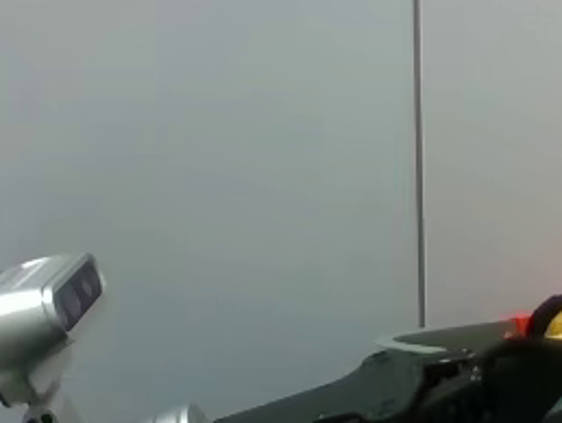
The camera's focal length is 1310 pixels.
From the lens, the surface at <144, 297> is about 77.3 cm away.
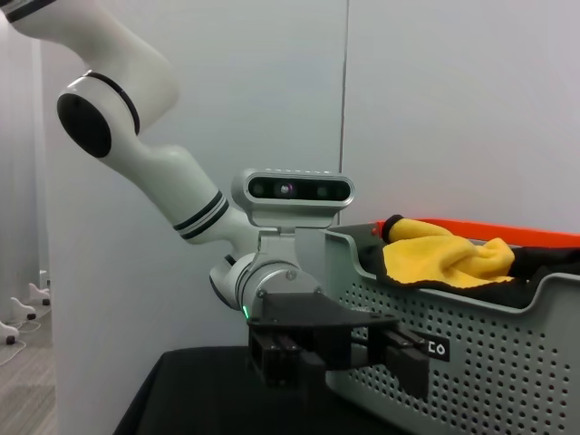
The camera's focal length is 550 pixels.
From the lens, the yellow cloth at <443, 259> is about 57.2 cm away.
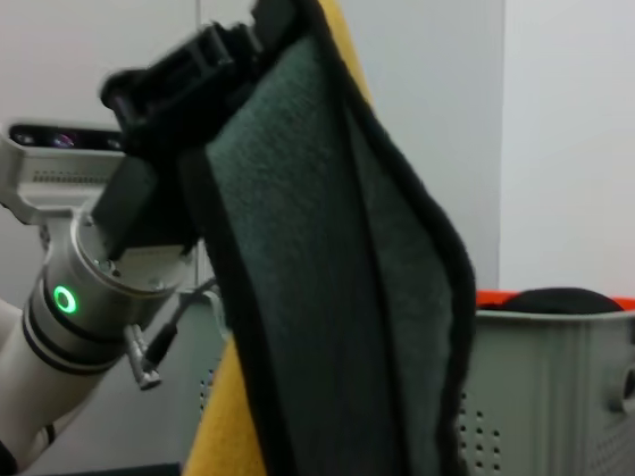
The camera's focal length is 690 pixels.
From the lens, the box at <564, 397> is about 41.8 cm away.
